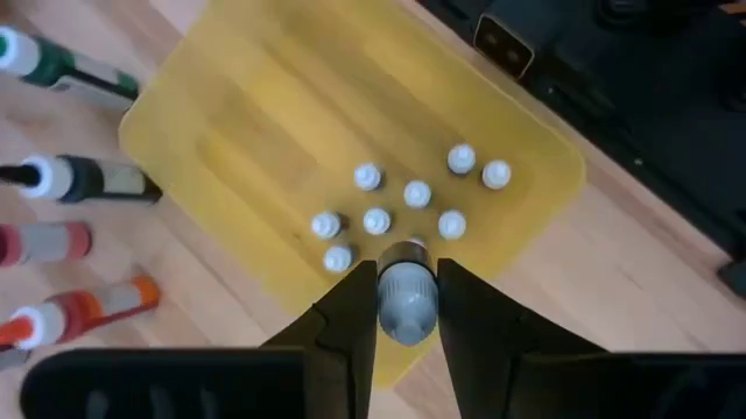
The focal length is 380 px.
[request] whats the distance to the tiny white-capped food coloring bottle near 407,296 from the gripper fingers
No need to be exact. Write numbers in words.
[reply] one centimetre
